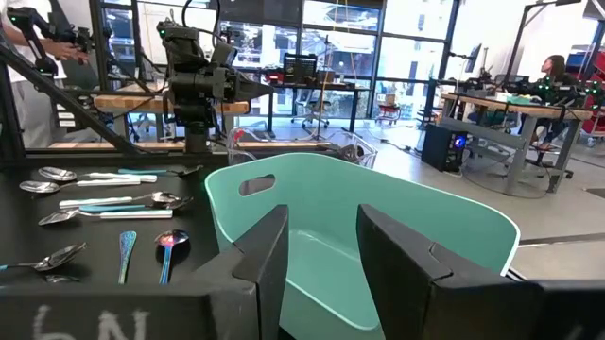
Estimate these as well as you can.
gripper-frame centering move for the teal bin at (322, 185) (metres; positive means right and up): (0.020, -0.119)
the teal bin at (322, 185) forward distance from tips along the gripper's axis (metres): 0.294
